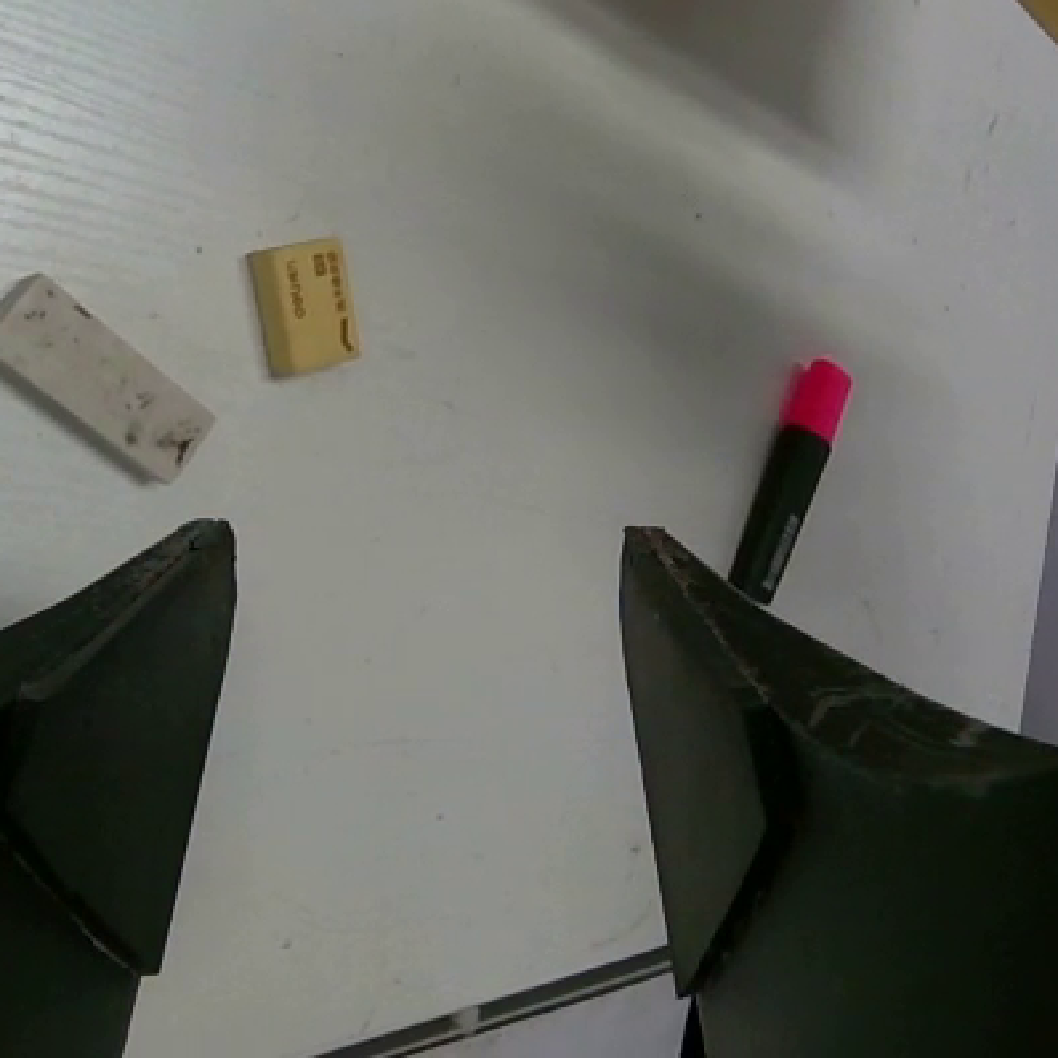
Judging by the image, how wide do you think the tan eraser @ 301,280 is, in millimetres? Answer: 24 millimetres
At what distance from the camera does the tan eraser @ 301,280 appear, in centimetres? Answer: 26.6 centimetres
